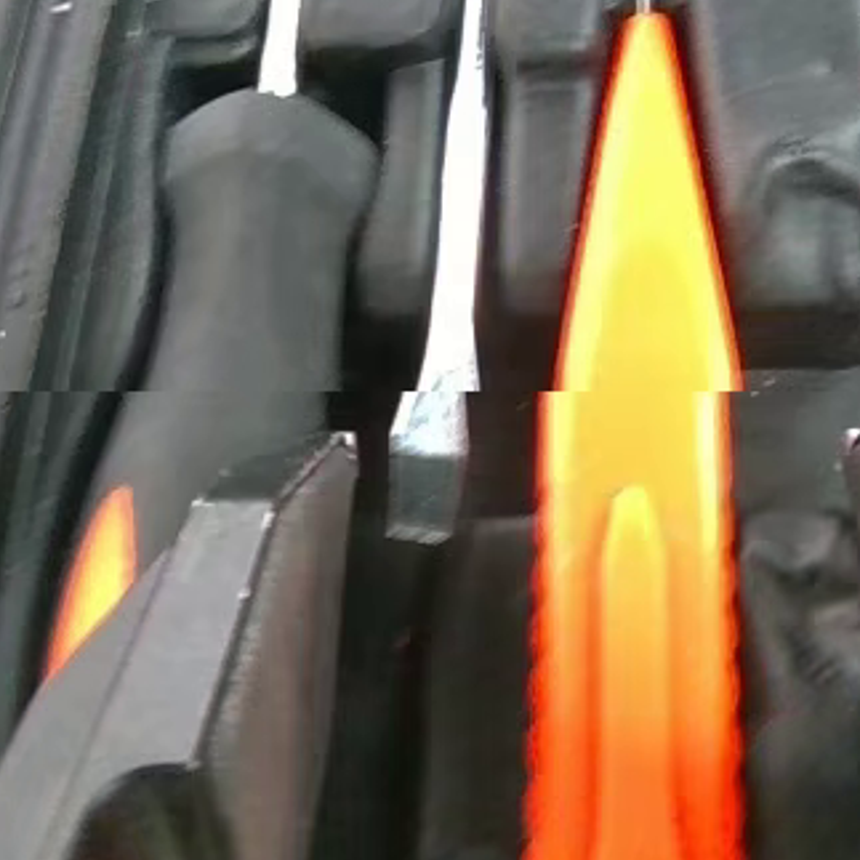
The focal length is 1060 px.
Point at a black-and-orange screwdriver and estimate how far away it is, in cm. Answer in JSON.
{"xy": [270, 174], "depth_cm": 11.2}
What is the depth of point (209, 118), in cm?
11.5
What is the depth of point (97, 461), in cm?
10.6
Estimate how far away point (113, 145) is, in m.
0.117
